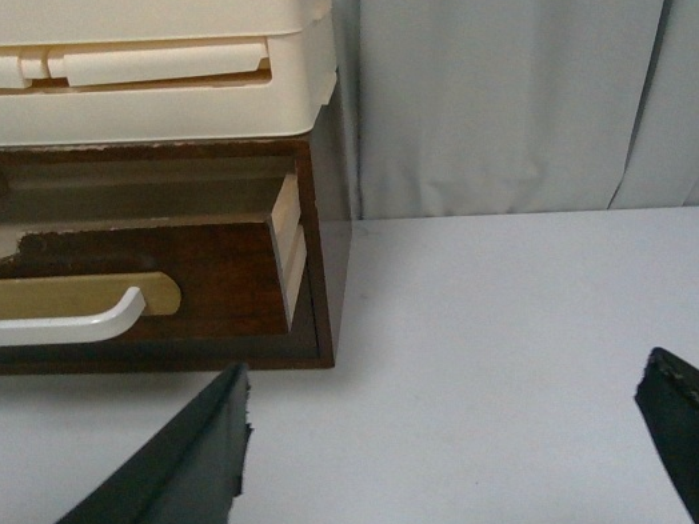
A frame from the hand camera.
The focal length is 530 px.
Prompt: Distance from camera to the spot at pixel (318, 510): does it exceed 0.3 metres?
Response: yes

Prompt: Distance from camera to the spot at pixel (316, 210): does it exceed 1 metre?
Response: no

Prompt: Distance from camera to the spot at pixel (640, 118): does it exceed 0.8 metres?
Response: no

